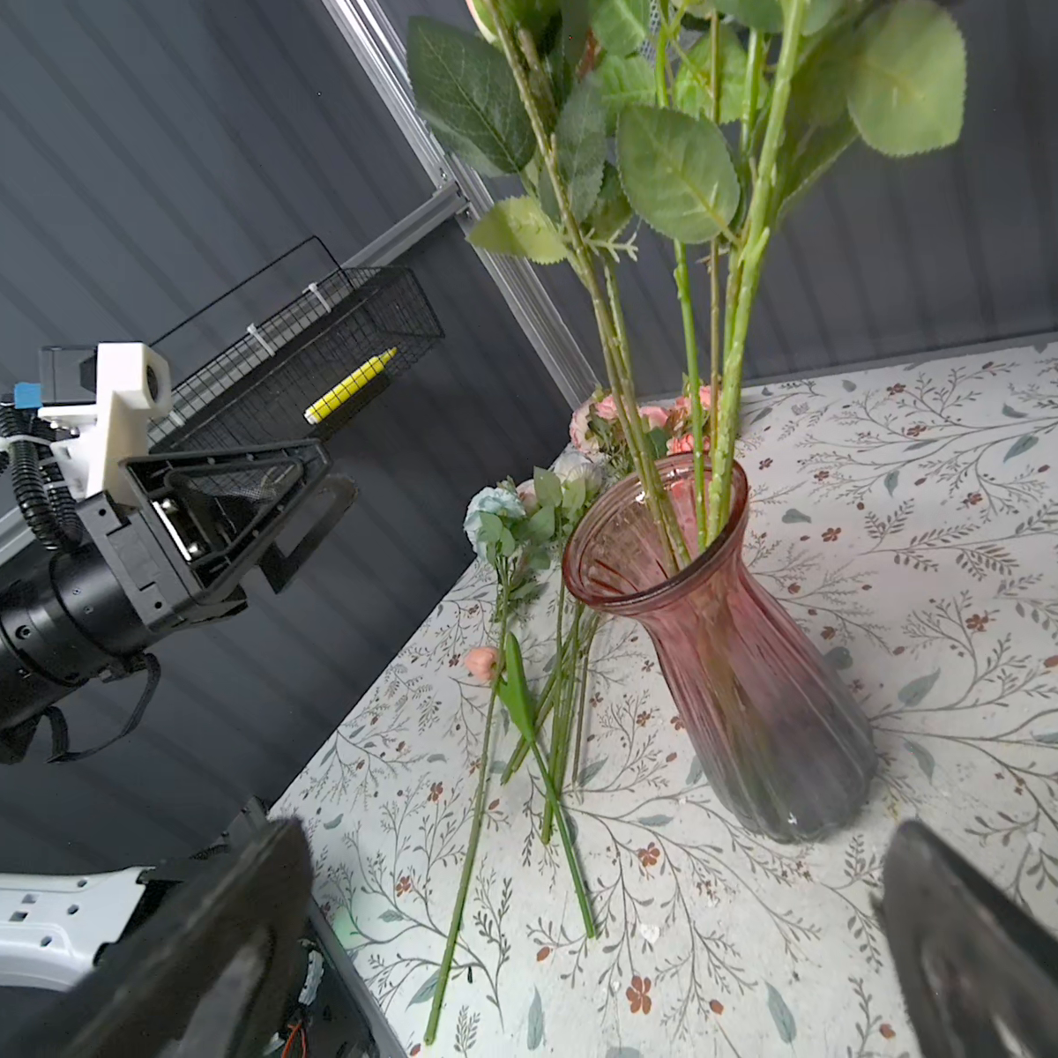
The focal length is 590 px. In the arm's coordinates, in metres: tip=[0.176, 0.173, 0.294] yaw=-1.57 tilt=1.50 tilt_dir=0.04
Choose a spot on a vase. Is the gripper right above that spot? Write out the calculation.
Vase: pixel (776, 721)
Spot straight below the gripper: below the picture
Error right in the picture ≈ 0.006 m
Error up in the picture ≈ 0.154 m
Picture right, in the arm's axes = (cos(yaw), sin(yaw)) = (cos(-1.57), sin(-1.57)) = (0.001, -1.000)
Picture up, in the arm's axes = (-sin(yaw), cos(yaw)) = (1.000, 0.001)
Move = error right * picture right + error up * picture up = 0.006 * (0.001, -1.000) + 0.154 * (1.000, 0.001) = (0.154, -0.006) m
Target = tip + move = (0.176, 0.173) + (0.154, -0.006) = (0.330, 0.167) m
Distance to move = sqrt(0.154^2 + (-0.006)^2) = 0.154 m
Lined up (within 0.02 m)? 0.154 >= 0.02, so no
